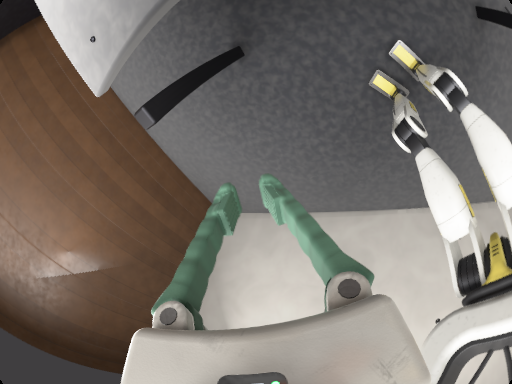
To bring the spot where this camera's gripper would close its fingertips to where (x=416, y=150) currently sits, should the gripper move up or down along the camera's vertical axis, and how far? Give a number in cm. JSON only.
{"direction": "up", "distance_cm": 11.9}

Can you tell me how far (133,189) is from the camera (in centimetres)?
153.3

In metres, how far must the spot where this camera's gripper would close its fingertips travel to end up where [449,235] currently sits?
0.496

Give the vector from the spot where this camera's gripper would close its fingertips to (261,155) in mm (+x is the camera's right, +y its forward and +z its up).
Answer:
(48, 1291, 286)

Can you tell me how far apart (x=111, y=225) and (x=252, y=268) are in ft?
4.523

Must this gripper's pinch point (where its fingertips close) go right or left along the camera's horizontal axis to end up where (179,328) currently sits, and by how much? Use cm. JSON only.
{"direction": "left", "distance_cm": 2.5}

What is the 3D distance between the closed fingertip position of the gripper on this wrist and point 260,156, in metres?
1.334

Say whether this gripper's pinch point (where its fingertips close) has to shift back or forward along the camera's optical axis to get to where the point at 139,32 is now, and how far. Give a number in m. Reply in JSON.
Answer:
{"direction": "forward", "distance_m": 0.034}

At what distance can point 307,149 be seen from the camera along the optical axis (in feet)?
4.185

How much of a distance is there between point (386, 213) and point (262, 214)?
4.342 ft

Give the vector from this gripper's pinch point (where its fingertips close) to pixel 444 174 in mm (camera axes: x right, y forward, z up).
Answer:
(465, 126, 45)

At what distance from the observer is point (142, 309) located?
142.0cm

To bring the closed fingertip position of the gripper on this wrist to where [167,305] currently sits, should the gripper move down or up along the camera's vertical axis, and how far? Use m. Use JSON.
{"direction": "down", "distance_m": 0.050}

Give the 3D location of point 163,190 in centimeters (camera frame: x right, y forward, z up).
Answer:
(-95.5, 181.8, 1.5)

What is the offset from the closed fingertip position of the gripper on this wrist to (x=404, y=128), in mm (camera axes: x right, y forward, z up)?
(441, 244, 188)

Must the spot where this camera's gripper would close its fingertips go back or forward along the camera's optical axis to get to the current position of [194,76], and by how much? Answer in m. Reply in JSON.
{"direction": "forward", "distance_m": 0.400}

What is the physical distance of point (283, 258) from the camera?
1.682m

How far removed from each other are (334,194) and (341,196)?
0.218 feet

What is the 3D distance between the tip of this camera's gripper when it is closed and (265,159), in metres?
1.340

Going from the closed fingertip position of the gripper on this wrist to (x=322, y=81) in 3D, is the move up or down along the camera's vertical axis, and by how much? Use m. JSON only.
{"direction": "up", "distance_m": 0.593}
